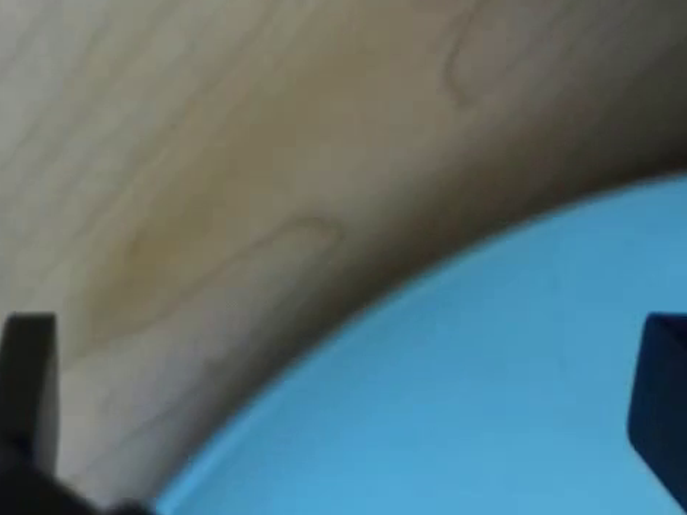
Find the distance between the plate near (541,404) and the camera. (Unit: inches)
8.7 inches
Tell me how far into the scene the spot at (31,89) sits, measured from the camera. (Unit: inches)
6.0 inches
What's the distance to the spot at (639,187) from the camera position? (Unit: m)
0.206 metres
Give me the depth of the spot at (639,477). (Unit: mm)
241 millimetres
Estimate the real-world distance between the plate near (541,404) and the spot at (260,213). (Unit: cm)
7.6 centimetres
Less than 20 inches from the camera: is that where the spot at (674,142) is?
yes
